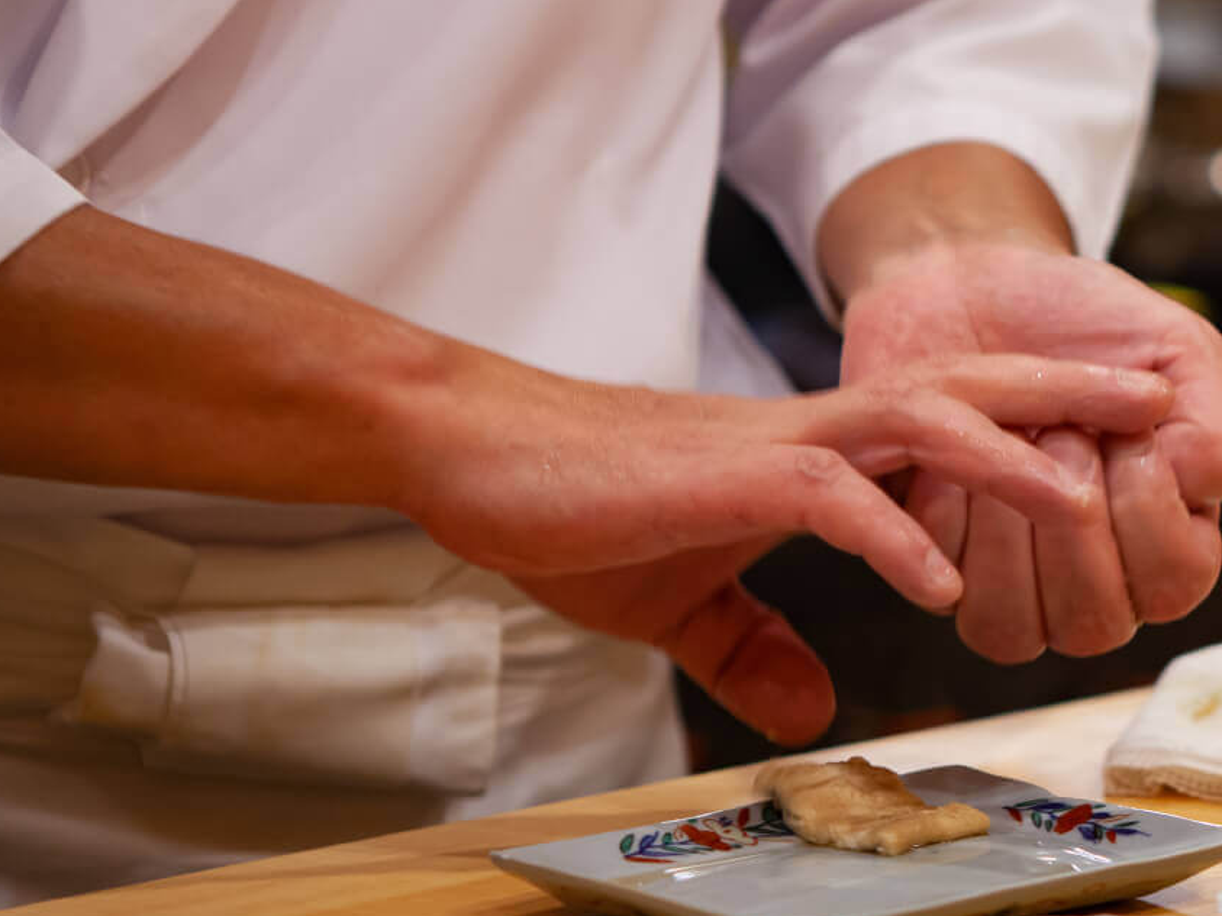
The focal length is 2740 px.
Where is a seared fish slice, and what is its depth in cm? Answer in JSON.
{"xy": [863, 808], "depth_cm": 69.9}
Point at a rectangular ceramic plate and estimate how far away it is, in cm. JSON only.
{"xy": [869, 887], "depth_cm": 65.2}
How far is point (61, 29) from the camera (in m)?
0.800
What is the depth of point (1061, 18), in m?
0.996
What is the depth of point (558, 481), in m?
0.724
